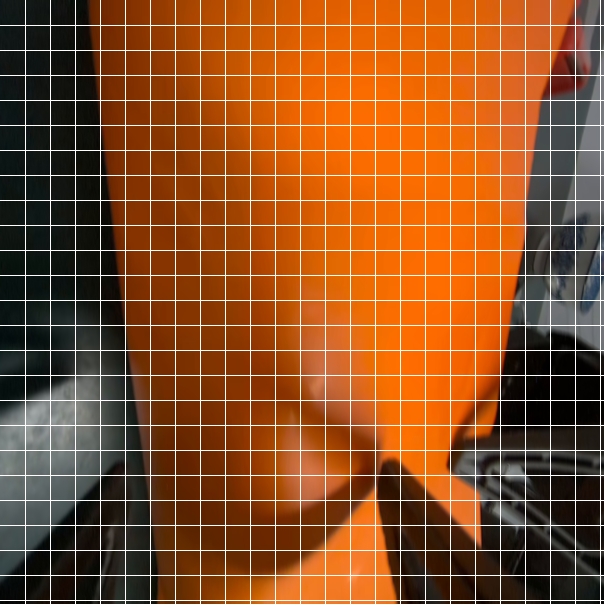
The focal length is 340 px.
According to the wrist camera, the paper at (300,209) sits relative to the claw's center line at 7.3 cm up.
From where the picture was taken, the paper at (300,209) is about 6.1 cm away.
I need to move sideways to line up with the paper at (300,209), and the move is 0.9 cm to the right.
